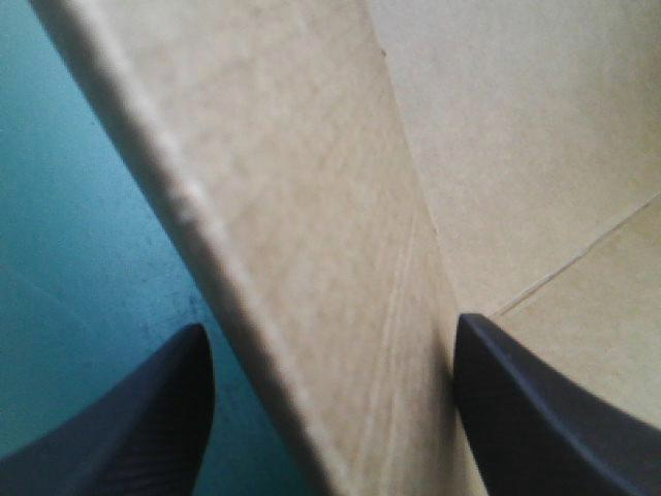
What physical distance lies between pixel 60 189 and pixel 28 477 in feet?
1.043

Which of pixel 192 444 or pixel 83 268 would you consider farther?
pixel 83 268

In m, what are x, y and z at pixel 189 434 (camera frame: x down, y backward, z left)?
(0.042, -0.102, 0.027)

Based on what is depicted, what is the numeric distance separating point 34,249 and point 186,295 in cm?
10.0

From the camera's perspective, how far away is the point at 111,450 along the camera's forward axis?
0.071 m

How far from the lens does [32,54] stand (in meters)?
0.361

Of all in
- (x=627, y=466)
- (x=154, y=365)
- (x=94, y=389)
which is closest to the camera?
(x=627, y=466)

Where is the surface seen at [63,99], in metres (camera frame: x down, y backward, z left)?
(-0.085, -0.358, 0.183)

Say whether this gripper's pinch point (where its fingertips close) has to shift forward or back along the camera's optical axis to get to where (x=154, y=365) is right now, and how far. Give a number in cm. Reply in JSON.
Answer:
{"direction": "back", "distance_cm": 2.4}

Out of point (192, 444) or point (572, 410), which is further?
point (192, 444)

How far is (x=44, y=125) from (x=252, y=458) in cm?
26.2

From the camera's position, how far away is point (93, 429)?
0.077 meters

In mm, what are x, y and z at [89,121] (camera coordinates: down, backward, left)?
(-70, -358, 165)

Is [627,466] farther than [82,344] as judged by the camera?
No

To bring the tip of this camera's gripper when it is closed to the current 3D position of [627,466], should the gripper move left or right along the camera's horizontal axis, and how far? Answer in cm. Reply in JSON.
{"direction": "right", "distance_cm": 3.4}

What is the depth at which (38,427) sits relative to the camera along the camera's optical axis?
0.312m

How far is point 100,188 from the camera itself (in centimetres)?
34.9

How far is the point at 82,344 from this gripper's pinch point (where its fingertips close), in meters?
0.263

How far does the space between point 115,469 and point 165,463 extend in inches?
0.86

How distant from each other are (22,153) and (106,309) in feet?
0.394

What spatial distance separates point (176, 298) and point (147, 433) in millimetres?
271

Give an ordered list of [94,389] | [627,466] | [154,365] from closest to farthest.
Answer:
[627,466], [154,365], [94,389]

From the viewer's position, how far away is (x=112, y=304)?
335mm

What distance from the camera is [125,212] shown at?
0.349 meters

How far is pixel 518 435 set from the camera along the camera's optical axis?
85 millimetres

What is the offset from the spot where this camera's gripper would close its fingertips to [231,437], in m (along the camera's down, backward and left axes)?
(0.107, -0.210, 0.062)

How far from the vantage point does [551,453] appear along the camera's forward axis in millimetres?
73
